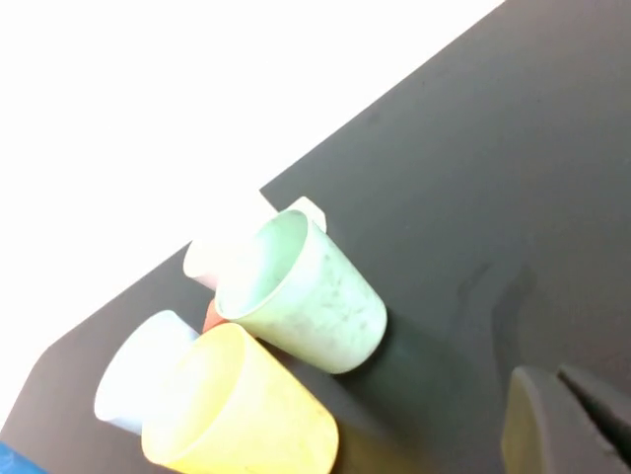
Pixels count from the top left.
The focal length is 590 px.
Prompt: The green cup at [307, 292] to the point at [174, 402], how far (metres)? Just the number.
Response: 0.089

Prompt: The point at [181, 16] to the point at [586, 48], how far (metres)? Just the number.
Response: 0.352

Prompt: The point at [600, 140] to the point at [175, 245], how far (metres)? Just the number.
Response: 0.515

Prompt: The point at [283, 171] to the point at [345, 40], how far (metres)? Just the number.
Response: 0.149

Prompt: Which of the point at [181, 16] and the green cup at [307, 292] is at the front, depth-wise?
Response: green cup at [307, 292]

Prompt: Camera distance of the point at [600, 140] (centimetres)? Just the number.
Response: 34.4

